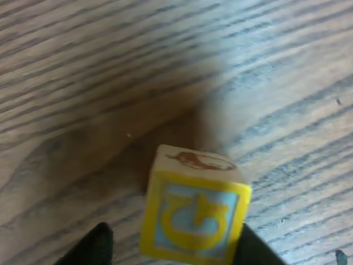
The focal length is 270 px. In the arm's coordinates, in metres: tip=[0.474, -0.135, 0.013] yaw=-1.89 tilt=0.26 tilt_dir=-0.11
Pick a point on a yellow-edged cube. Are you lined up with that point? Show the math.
Yellow-edged cube: at (197, 212)
Where the gripper would land: (166, 237)
Error right in the picture ≈ 0.009 m
Error up in the picture ≈ 0.017 m
Picture right, in the arm's axes = (cos(yaw), sin(yaw)) = (cos(-1.89), sin(-1.89)) = (-0.314, -0.949)
Picture up, in the arm's axes = (-sin(yaw), cos(yaw)) = (0.949, -0.314)
Move = error right × picture right + error up × picture up = 0.009 × (-0.314, -0.949) + 0.017 × (0.949, -0.314) = (0.013, -0.014) m
Target = tip + move = (0.474, -0.135) + (0.013, -0.014) = (0.487, -0.149) m
Distance to move = √(0.013² + (-0.014)²) = 0.019 m
Lined up (within 0.02 m)? 0.019 < 0.02, so yes
